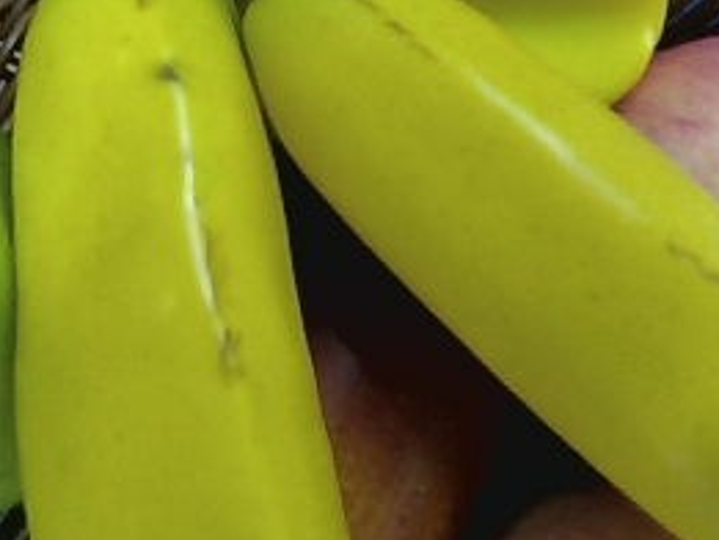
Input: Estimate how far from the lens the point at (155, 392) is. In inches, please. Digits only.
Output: 6.6
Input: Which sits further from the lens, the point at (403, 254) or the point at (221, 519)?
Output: point at (403, 254)
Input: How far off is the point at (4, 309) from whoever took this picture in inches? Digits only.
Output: 7.0
